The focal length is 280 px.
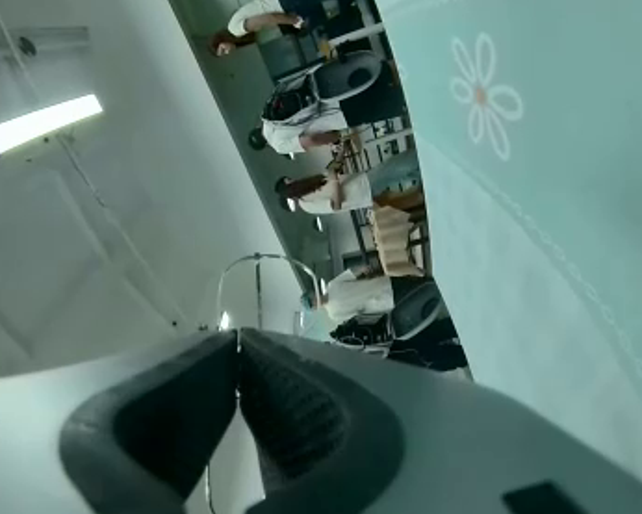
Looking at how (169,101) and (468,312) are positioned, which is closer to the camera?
(468,312)

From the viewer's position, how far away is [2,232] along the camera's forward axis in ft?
4.757

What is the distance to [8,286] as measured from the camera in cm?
150.6

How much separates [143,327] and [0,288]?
1835 millimetres

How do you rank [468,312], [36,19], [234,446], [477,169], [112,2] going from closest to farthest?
1. [477,169]
2. [468,312]
3. [36,19]
4. [112,2]
5. [234,446]

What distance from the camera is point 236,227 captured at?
4.108m

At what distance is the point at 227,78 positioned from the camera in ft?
16.659

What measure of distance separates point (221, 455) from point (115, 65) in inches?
221.13

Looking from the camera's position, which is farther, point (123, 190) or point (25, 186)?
point (123, 190)

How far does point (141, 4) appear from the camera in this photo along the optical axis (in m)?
1.991

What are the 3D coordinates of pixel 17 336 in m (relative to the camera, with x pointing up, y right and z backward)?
(-0.887, -2.515, -1.565)

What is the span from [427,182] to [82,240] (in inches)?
128.57

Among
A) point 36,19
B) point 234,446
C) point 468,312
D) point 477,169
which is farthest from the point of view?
point 234,446

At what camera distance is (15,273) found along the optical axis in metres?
1.583

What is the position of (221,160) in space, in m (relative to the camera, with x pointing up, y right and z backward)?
(1.272, -1.288, -3.404)

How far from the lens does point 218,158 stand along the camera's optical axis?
133.41 inches

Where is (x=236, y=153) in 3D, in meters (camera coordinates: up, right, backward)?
(1.341, -1.061, -3.348)

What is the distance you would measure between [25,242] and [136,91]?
2.361m

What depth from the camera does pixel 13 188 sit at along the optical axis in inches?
60.15

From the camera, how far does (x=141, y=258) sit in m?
2.437

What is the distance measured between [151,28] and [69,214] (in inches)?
97.22

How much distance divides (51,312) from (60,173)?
148.9 centimetres

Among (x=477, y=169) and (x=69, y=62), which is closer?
(x=477, y=169)
